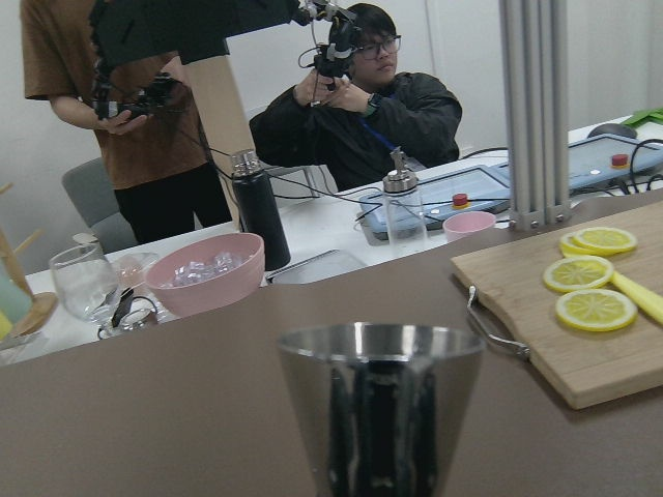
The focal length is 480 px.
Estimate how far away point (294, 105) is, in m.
1.290
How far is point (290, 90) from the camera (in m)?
1.309
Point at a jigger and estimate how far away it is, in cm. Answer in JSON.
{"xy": [380, 392], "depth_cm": 16.6}
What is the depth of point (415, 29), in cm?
239.1
